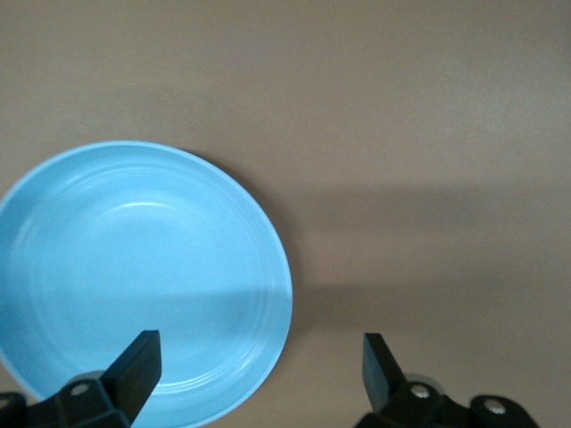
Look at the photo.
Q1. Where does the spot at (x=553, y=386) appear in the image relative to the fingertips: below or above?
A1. below

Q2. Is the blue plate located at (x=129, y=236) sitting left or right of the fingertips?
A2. left

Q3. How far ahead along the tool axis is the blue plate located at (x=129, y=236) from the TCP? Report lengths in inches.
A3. roughly 2.9 inches

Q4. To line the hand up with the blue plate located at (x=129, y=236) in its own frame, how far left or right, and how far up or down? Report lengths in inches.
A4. left by 3.7 inches, then up by 1.5 inches

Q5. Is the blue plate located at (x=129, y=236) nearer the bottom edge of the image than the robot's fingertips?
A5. no

